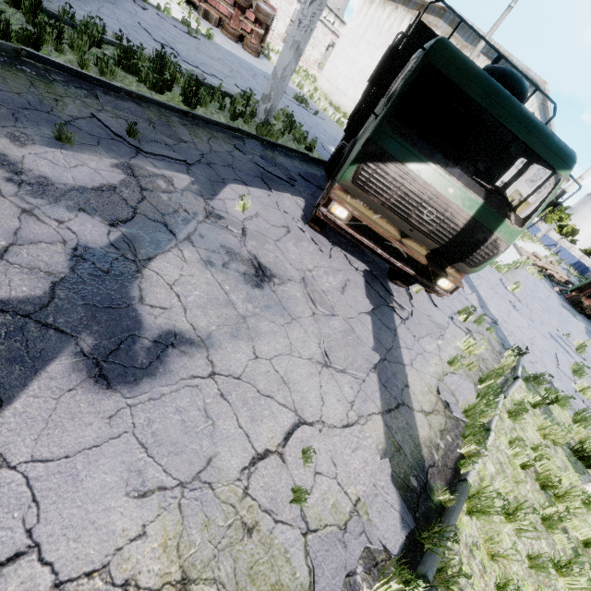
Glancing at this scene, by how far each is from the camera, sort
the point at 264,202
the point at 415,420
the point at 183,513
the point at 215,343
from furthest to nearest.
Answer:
the point at 264,202 > the point at 415,420 > the point at 215,343 > the point at 183,513

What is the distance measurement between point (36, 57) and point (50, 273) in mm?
5123

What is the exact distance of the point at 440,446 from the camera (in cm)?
414

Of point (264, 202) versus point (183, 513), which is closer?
point (183, 513)

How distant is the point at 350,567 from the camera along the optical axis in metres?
2.47

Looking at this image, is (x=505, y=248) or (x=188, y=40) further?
(x=188, y=40)

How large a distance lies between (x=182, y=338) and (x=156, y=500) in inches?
56.5

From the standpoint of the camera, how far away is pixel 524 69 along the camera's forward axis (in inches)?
682

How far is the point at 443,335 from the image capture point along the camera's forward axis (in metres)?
6.65

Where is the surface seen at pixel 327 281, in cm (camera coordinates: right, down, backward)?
(59, -26, -546)

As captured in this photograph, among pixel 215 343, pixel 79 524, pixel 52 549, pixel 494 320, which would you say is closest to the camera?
pixel 52 549

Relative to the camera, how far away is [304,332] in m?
4.21

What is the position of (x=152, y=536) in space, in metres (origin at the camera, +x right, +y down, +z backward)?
(-0.97, 1.63, -2.01)

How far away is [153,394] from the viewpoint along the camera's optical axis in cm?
261

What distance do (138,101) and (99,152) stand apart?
2808 millimetres

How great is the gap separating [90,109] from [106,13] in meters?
7.53

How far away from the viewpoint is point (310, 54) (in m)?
35.5

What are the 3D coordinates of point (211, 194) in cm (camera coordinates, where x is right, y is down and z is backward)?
(-154, -184, -539)

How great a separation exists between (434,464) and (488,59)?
25236mm

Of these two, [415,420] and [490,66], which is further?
[490,66]

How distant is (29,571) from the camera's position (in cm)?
165

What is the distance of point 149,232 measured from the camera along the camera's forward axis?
3.91m

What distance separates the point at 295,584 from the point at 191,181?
5.58 metres
